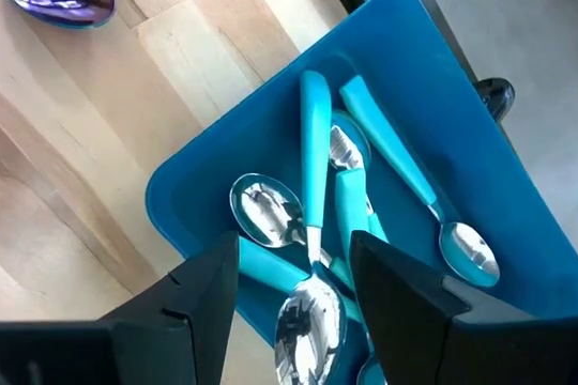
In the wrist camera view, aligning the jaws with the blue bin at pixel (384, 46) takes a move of 6.4 centimetres to the right and 6.4 centimetres up.
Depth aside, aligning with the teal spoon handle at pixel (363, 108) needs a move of 5.1 centimetres to the right and 2.5 centimetres up.
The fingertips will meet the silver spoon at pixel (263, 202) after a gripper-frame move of 1.5 centimetres to the left, 2.2 centimetres down and 9.2 centimetres forward.
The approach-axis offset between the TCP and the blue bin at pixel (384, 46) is 15.1 centimetres.
